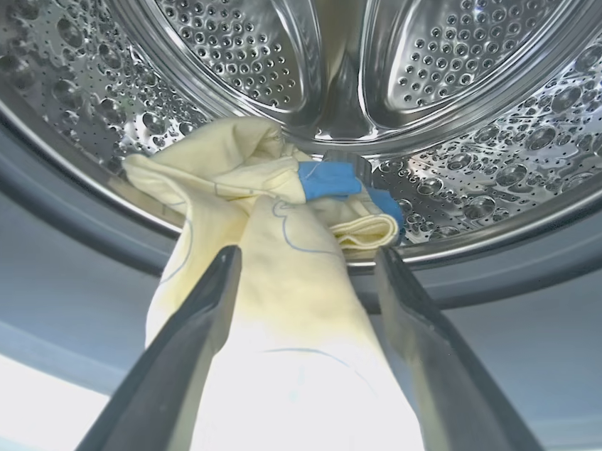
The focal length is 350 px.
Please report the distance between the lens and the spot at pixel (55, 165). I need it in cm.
about 17.7 centimetres

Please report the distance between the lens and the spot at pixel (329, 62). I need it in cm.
about 38.7 centimetres

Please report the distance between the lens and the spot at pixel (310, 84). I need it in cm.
about 41.0 centimetres

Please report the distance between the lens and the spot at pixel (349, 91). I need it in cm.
about 40.5 centimetres

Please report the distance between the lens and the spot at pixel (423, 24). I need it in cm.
about 35.1 centimetres

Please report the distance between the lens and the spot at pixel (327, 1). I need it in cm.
about 33.9 centimetres

